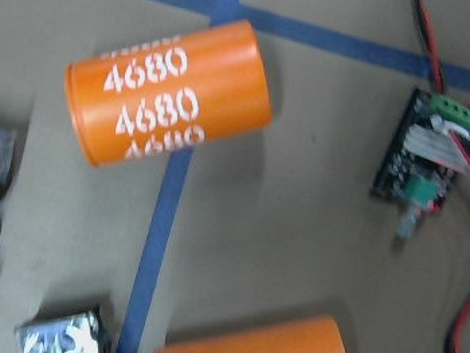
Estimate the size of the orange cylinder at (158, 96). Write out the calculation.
Real size: about 7.9 cm
Opposite edges: (71, 117), (263, 72)
Size in pixels = sqrt((263 - 71)^2 + (117 - 72)^2) = 197 px
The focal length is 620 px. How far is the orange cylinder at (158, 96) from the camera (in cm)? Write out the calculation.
Distance = focal length * real size / size in pixels = 620 * 7.9 / 197 = 24.9 cm
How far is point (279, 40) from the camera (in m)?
0.293
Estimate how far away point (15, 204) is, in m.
0.297
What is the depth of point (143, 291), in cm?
29.5
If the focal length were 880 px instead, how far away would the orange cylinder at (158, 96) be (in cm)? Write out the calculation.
Distance = focal length * real size / size in pixels = 880 * 7.9 / 197 = 35.3 cm
